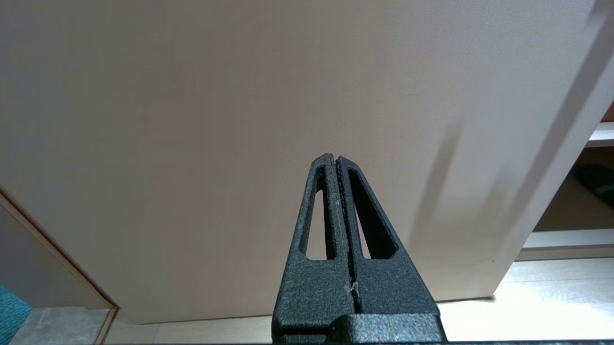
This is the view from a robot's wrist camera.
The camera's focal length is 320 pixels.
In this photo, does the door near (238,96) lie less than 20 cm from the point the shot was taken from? no
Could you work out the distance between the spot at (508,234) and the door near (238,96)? about 59.1 cm
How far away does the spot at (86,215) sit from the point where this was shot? about 55.4 cm
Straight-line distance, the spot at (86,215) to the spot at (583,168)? about 137.1 cm
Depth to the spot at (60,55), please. about 38.1 cm
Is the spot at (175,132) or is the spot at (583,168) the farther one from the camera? the spot at (583,168)
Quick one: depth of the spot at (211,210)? about 55.6 cm
